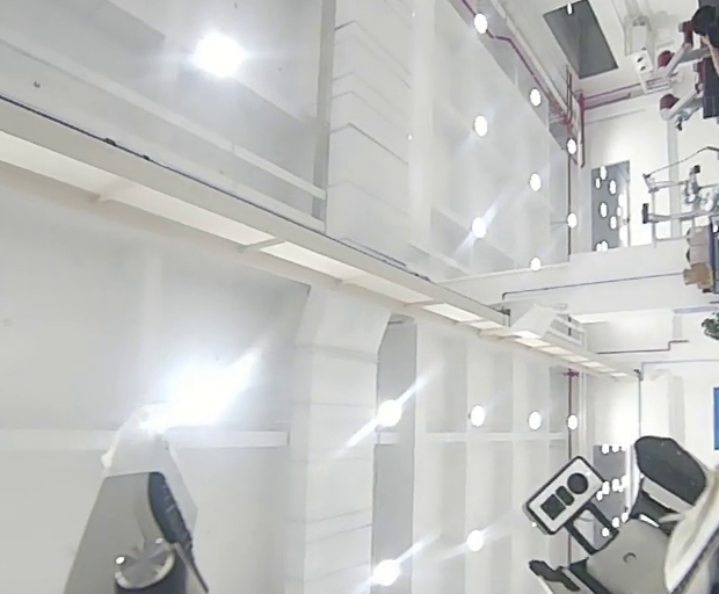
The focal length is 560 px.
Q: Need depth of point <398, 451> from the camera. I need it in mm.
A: 4352
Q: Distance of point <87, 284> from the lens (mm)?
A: 2950
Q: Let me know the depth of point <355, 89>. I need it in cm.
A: 425.0
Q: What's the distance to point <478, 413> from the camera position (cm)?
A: 510.2
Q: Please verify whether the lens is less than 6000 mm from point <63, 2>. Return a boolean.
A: True
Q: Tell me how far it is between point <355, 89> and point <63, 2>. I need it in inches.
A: 75.0
